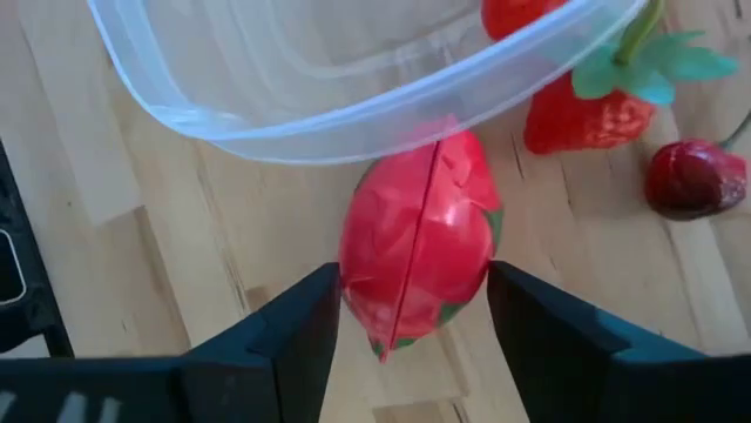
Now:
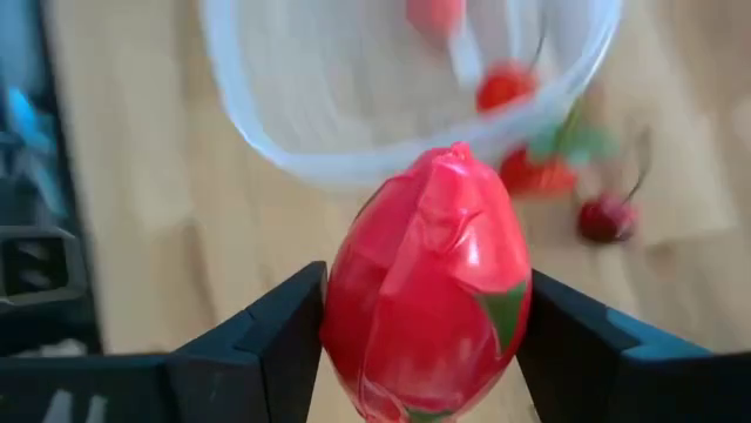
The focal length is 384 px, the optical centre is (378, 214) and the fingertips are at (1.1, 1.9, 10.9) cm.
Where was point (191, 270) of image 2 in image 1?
[150, 266]
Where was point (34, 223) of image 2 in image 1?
out of view
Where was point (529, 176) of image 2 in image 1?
[574, 123]
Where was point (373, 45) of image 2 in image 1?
out of view
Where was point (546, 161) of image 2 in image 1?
[601, 97]
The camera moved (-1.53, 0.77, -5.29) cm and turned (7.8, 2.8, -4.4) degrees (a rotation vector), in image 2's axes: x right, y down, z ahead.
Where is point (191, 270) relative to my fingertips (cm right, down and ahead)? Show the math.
Same point in image 1: (150, 266)
Lens distortion: small
Without the rotation = (150, 266) rotated by (-7.8, -2.8, 4.4) degrees = (112, 303)
Disparity in x = 112 - 191 = -79 px
Pixels from centre = 112 - 378 = -266 px
Depth = (focal length * move right - pixels from centre * move ahead) / disparity = (384 * (-1.53) - (-266) * (-5.29)) / (-79) = (-587.52 - 1407.14) / (-79) = -1994.66 / (-79) = 25.2 cm
Right of the camera = (x - centre x) * depth / focal length = (191 - 378) * 25.2 / 384 = -12.3 cm
Down from the camera = (y - centre y) * depth / focal length = (270 - 214) * 25.2 / 384 = 3.7 cm
Offset = (right, down, depth) - fingertips = (-12.3, 3.7, 25.2) - (1.1, 1.9, 10.9) = (-13.4, 1.8, 14.3) cm
Between the fingers? no
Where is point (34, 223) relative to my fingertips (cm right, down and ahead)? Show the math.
Same point in image 1: out of view, so can't triangulate
Estimated depth ≈ 24.3 cm
Right of the camera ≈ -22.1 cm
Down from the camera ≈ 0.6 cm
Offset = (right, down, depth) - fingertips = (-22.1, 0.6, 24.3) - (1.1, 1.9, 10.9) = (-23.2, -1.3, 13.4) cm
Between the fingers? no
